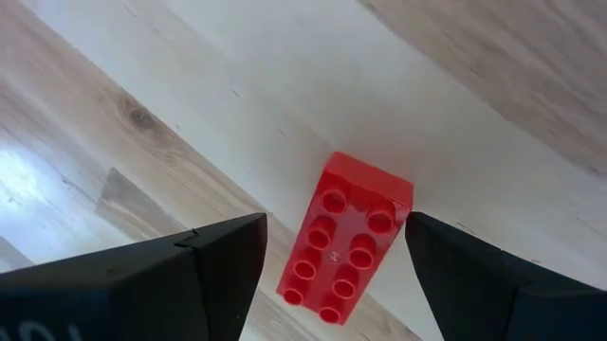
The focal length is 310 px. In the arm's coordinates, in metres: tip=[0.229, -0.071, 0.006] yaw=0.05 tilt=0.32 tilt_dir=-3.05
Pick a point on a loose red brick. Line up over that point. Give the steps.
Loose red brick: at (346, 241)
Spot straight below the gripper: (335, 226)
Offset right in the image ≈ 0.005 m
Offset up in the image ≈ -0.003 m
Image right, in the arm's axes = (cos(yaw), sin(yaw)) = (cos(0.05), sin(0.05)) = (0.999, 0.050)
Image up, in the arm's axes = (-sin(yaw), cos(yaw)) = (-0.050, 0.999)
Move = offset right × image right + offset up × image up = 0.005 × (0.999, 0.050) + (-0.003) × (-0.050, 0.999) = (0.005, -0.003) m
Target = tip + move = (0.229, -0.071) + (0.005, -0.003) = (0.234, -0.074) m
Distance to move = √(0.005² + (-0.003)²) = 0.006 m
Already lined up (within 0.02 m)? 0.006 < 0.02, so yes
